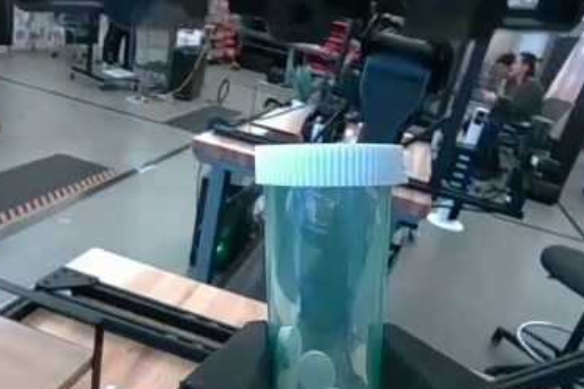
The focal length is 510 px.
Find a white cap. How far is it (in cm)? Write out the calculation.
Pixel: (309, 166)
Opposite edges: (255, 165), (403, 165)
Size in the image = 403 - 255 = 148 px
Physical size ~ 2.7 cm
Depth = focal length * physical size / size in the image = 510 * 2.7 / 148 = 9.3 cm
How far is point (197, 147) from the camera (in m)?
1.648
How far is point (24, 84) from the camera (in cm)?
500.7
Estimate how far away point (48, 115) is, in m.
4.384
